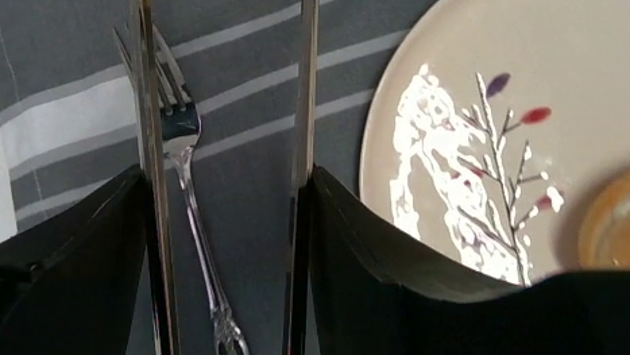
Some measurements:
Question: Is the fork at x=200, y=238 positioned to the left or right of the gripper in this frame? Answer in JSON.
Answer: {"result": "left"}

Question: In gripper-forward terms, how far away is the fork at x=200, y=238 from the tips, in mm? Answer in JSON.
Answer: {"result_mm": 31}

